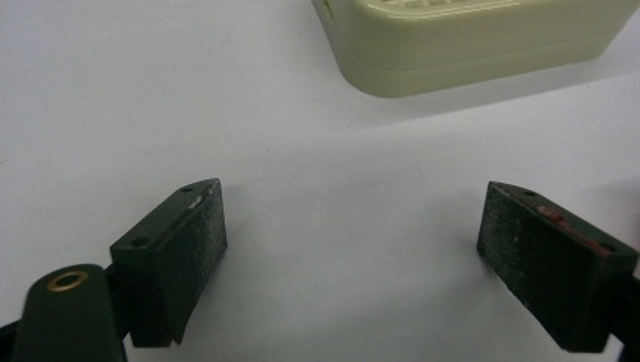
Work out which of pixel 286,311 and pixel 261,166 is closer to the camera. pixel 286,311
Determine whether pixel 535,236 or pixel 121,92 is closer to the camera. pixel 535,236
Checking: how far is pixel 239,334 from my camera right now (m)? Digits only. 0.090
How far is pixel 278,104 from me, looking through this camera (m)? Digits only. 0.128
